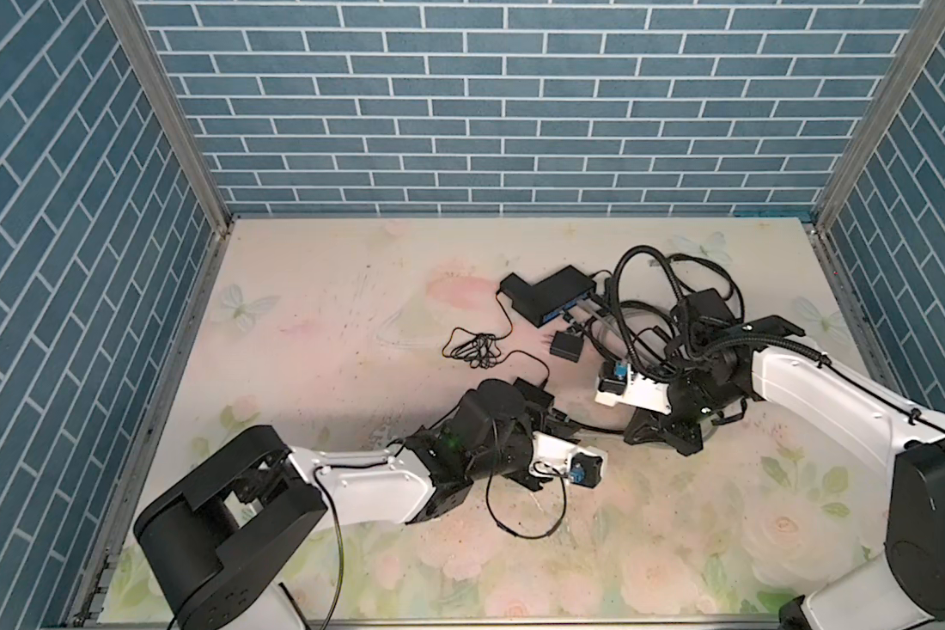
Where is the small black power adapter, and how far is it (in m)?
(566, 345), 1.037 m
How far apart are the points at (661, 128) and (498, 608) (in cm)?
80.8
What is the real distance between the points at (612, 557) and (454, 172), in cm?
71.2
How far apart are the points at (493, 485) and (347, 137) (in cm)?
65.1
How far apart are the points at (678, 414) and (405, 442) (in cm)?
33.1
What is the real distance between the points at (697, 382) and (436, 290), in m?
0.520
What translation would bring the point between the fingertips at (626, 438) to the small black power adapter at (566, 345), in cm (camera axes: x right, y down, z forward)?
-6.1, -10.5, 18.5
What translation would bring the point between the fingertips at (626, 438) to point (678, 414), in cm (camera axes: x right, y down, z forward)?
4.5, -5.1, -8.6
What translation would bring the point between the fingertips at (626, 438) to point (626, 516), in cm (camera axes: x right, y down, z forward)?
0.5, 11.5, 2.5
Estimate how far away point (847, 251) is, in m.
1.215
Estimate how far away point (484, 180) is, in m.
1.219
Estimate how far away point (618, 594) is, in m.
0.809
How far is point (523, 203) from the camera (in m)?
1.254
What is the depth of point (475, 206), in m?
1.269
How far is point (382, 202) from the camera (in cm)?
126.2
